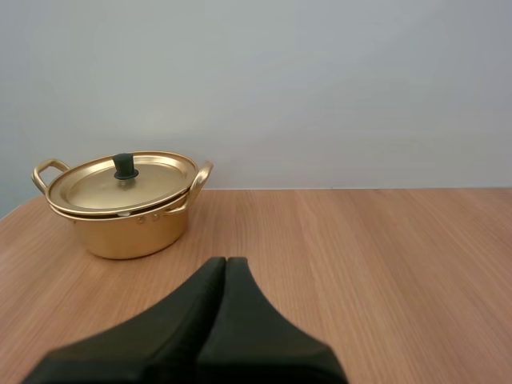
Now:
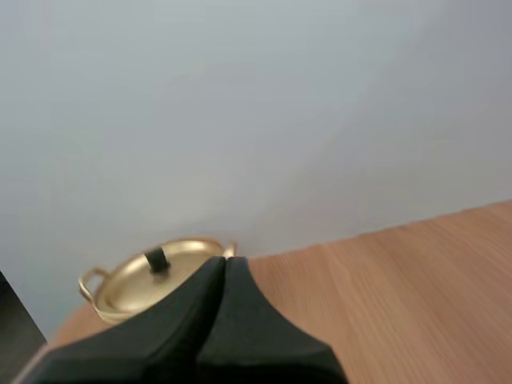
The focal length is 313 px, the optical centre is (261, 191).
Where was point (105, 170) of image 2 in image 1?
[79, 55]
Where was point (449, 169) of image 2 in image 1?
[436, 143]
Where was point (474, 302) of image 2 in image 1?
[428, 267]
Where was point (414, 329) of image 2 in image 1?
[368, 280]
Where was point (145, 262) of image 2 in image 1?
[111, 166]
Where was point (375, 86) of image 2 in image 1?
[394, 36]
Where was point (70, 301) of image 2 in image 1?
[20, 192]
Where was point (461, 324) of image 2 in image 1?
[412, 283]
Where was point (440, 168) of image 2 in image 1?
[429, 140]
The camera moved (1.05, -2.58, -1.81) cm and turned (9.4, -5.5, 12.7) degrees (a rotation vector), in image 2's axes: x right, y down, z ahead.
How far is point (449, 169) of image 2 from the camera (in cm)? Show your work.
Same point in image 1: (436, 143)
Lens distortion: small
Corrected for the turn = (436, 143) rotated by (-9.4, 5.5, -12.7) degrees = (463, 151)
Disparity in y = 151 - 169 = -18 px
Pixels from centre = 151 - 191 = -40 px
Depth = (focal length * move down - pixels from centre * move ahead) / disparity = (313 * (-2.58) - (-40) * (-1.81)) / (-18) = (-807.54 - 72.4) / (-18) = -879.94 / (-18) = 48.9 cm
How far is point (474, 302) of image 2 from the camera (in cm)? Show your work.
Same point in image 1: (428, 267)
Lens distortion: small
Corrected for the turn = (428, 267) rotated by (-9.4, 5.5, -12.7) degrees = (498, 283)
Disparity in x = 498 - 474 = 24 px
Pixels from centre = 498 - 261 = 237 px
Depth = (focal length * move right - pixels from centre * move ahead) / disparity = (313 * 1.05 - 237 * (-1.81)) / 24 = (328.65 - (-428.97)) / 24 = 757.62 / 24 = 31.6 cm
